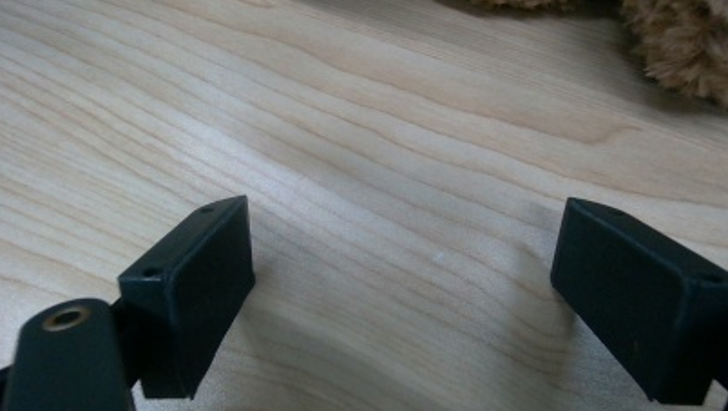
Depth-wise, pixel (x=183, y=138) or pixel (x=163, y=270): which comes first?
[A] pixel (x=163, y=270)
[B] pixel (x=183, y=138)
[A] pixel (x=163, y=270)
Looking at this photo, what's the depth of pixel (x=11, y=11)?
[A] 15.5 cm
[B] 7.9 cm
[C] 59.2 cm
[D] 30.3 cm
[A] 15.5 cm
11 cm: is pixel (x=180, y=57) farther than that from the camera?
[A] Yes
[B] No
[A] Yes
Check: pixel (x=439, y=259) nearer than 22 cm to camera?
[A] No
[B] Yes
[B] Yes
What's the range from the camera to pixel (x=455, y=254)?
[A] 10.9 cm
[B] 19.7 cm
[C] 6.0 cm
[A] 10.9 cm
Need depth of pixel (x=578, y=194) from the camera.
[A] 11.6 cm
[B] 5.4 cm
[A] 11.6 cm
